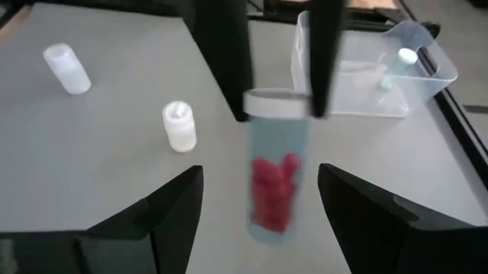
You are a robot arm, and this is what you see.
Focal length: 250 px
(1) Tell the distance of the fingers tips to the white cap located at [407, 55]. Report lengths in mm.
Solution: roughly 355 mm
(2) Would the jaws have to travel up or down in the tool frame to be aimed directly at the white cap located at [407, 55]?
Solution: up
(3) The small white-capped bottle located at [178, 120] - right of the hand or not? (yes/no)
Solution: no
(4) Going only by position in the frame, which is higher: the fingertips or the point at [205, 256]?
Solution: the fingertips
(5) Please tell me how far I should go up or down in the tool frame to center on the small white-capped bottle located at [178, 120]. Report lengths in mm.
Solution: down by 22 mm
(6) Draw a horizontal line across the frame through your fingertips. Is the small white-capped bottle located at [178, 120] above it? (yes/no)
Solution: yes
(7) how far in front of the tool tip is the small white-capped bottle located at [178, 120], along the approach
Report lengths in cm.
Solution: roughly 15.4 cm
